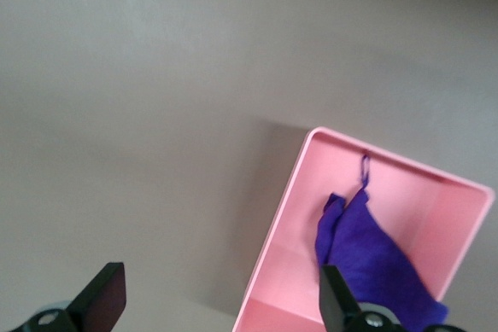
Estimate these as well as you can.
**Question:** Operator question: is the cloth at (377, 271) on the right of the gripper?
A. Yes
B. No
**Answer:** A

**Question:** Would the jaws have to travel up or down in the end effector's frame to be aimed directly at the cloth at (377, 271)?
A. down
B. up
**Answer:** A

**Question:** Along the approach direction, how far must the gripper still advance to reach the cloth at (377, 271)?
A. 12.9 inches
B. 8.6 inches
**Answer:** A

